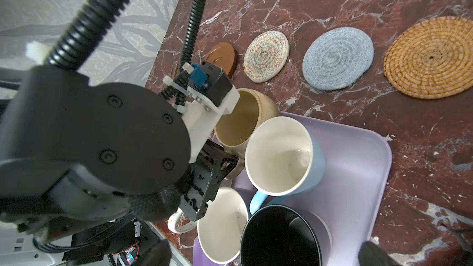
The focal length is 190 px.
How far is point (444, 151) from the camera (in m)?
0.222
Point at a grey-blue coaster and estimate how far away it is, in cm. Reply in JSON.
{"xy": [339, 56], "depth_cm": 30.8}
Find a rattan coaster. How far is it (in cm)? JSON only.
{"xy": [440, 56], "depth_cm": 24.1}
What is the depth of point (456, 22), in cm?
24.2
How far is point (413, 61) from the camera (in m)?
0.255
